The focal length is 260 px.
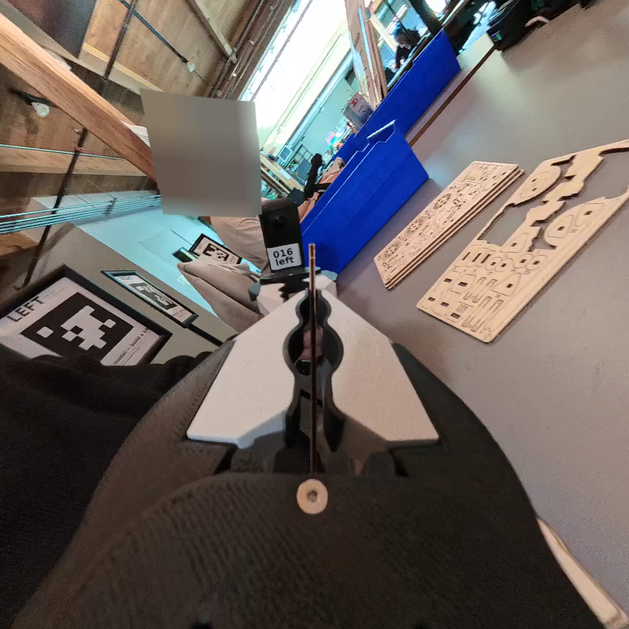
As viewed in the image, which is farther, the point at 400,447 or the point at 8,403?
the point at 8,403

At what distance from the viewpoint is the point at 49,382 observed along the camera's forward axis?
0.280 metres

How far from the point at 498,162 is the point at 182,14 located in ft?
17.401

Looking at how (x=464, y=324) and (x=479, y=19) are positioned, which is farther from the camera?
(x=479, y=19)

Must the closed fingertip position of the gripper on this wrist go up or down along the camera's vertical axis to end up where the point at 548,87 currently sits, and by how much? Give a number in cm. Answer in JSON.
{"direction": "up", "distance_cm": 24.7}

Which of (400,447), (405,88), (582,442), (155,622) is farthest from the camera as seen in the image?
(405,88)

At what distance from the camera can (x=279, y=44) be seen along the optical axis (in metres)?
4.792

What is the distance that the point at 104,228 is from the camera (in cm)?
385.1

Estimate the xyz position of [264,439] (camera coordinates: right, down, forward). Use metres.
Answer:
(-0.013, 0.032, 0.067)

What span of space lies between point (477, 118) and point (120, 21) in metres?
4.404

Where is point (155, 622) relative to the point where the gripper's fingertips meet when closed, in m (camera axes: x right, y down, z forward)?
(-0.022, 0.057, -0.116)

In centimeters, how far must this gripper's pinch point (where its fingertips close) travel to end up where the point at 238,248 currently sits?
104.0

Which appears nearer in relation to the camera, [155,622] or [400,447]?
[155,622]

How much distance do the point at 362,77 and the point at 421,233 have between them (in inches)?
46.24

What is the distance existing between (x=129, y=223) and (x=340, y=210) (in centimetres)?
509.2

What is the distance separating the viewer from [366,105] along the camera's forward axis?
0.935 meters

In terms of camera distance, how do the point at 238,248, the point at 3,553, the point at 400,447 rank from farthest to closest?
the point at 238,248, the point at 3,553, the point at 400,447

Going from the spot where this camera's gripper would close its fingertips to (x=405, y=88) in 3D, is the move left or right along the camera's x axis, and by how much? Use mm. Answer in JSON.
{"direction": "right", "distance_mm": 248}

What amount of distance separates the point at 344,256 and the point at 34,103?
390.2 cm

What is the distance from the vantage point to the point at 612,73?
23.4 centimetres

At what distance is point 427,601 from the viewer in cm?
3.9

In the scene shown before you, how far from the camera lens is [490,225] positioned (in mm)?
240

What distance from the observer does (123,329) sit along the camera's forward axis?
2.317ft

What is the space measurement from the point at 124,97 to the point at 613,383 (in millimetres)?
5105

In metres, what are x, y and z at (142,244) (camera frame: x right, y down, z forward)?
(-2.752, -1.120, 4.227)

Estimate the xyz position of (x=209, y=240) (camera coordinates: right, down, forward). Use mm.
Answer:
(-713, -502, 1792)

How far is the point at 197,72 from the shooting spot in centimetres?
439.0
